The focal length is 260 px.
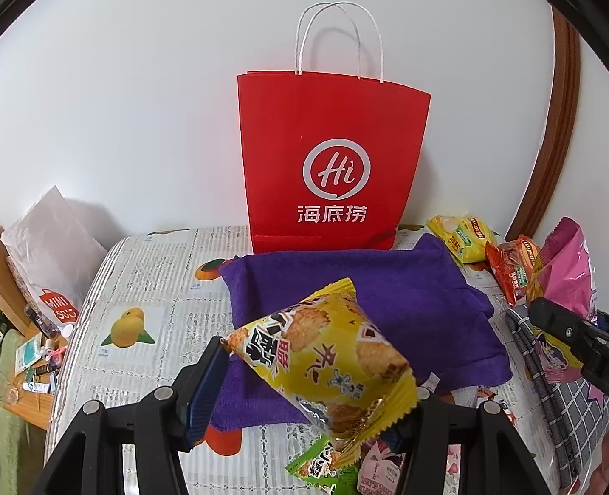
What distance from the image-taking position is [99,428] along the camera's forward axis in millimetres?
42

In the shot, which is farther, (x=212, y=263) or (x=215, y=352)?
(x=212, y=263)

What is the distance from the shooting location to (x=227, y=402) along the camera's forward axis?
20.5 centimetres

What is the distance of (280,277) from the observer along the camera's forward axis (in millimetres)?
357

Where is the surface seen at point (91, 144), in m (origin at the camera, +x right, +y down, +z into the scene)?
(-0.373, -0.200, 0.323)

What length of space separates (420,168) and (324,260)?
273mm

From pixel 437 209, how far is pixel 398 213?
215 millimetres

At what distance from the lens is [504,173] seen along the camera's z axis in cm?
47.1

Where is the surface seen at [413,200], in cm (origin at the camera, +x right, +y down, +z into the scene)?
(22.1, -9.9, 49.6)

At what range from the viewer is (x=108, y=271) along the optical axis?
0.362 m

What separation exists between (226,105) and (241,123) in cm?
12.7

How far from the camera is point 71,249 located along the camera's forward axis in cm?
32.6

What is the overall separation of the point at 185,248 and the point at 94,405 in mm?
399

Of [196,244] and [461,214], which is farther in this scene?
[461,214]

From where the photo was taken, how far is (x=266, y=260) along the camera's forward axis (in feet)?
1.177

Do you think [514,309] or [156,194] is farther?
[156,194]

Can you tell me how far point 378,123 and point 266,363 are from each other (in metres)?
0.287

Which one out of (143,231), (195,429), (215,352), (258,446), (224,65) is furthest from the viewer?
(143,231)

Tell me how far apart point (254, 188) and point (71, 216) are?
0.351 metres

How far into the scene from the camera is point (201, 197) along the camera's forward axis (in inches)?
17.21

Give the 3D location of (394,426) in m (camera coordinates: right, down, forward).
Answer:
(0.028, 0.052, 0.061)

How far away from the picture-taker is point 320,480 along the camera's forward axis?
161mm

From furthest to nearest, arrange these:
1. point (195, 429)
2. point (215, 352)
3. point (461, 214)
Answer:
point (461, 214)
point (215, 352)
point (195, 429)
